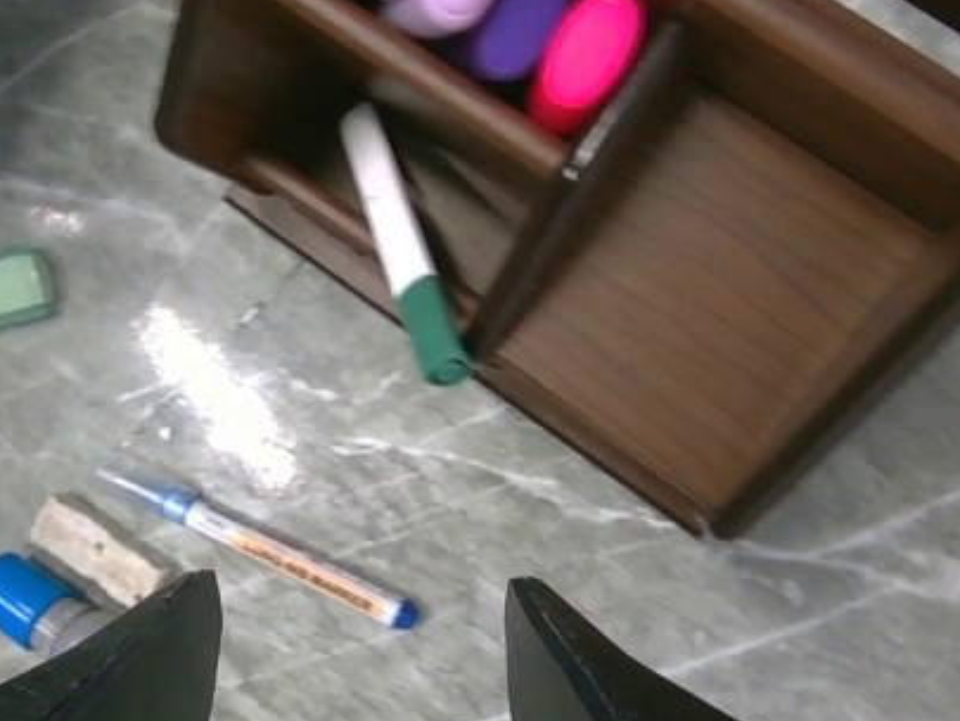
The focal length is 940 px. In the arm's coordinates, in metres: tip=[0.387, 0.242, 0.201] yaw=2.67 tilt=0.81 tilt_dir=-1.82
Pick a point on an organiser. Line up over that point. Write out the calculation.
Organiser: pixel (695, 281)
Where the gripper would land: (499, 485)
Error right in the image ≈ 0.058 m
Error up in the image ≈ 0.059 m
Image right, in the arm's axes = (cos(yaw), sin(yaw)) = (cos(2.67), sin(2.67)) = (-0.891, 0.454)
Image up, in the arm's axes = (-sin(yaw), cos(yaw)) = (-0.454, -0.891)
Move = error right × image right + error up × image up = 0.058 × (-0.891, 0.454) + 0.059 × (-0.454, -0.891) = (-0.078, -0.026) m
Target = tip + move = (0.387, 0.242) + (-0.078, -0.026) = (0.309, 0.216) m
Distance to move = √((-0.078)² + (-0.026)²) = 0.082 m
Lined up to begin with (within 0.02 m)? 0.082 ≥ 0.02, so no
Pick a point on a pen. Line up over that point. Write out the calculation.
Pen: pixel (178, 501)
Where the gripper would land: (499, 485)
Error right in the image ≈ -0.118 m
Error up in the image ≈ -0.007 m
Image right, in the arm's axes = (cos(yaw), sin(yaw)) = (cos(2.67), sin(2.67)) = (-0.891, 0.454)
Image up, in the arm's axes = (-sin(yaw), cos(yaw)) = (-0.454, -0.891)
Move = error right × image right + error up × image up = -0.118 × (-0.891, 0.454) + (-0.007) × (-0.454, -0.891) = (0.108, -0.047) m
Target = tip + move = (0.387, 0.242) + (0.108, -0.047) = (0.495, 0.195) m
Distance to move = √(0.108² + (-0.047)²) = 0.118 m
Lined up to begin with (within 0.02 m)? 0.118 ≥ 0.02, so no
